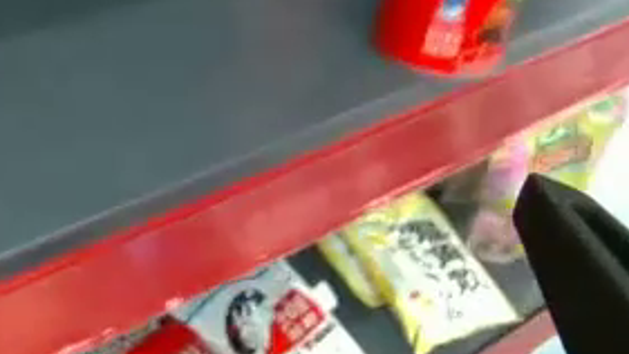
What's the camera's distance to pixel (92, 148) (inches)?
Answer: I'd estimate 11.5 inches.
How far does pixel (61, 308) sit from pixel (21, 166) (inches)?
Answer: It comes to 2.6 inches.
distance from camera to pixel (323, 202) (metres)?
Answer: The camera is 0.316 metres from pixel (323, 202).
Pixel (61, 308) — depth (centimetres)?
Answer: Roughly 24.5 centimetres from the viewpoint.
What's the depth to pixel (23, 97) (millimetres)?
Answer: I'd say 312 millimetres.
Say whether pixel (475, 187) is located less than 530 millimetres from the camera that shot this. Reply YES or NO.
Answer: NO
